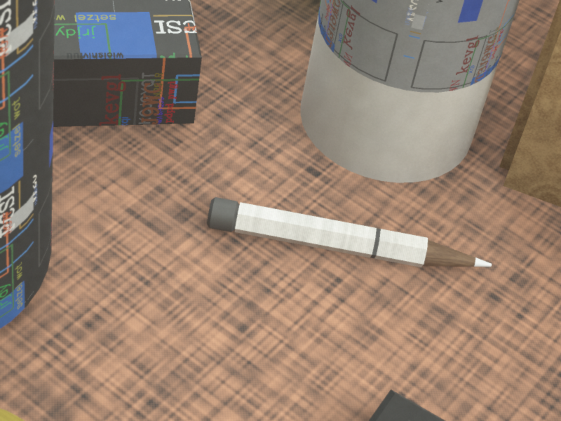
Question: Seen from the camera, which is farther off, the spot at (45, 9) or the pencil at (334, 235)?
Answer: the pencil at (334, 235)

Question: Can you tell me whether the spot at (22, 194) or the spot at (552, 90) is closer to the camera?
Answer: the spot at (22, 194)

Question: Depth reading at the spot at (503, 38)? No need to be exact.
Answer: 0.41 meters

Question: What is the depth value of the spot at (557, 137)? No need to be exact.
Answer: 0.42 meters

